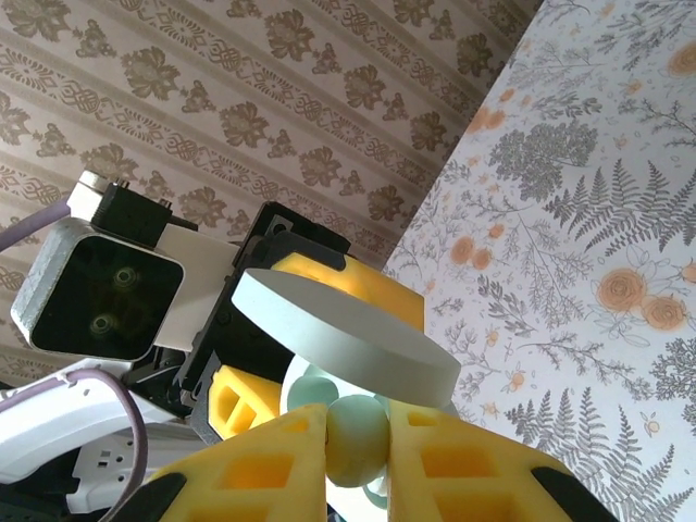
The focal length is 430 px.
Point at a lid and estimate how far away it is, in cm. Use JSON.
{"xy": [349, 336], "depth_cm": 7.2}
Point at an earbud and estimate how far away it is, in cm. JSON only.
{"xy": [353, 439], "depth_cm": 8.3}
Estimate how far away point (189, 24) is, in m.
0.558
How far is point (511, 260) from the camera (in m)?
0.496
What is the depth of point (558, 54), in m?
0.555
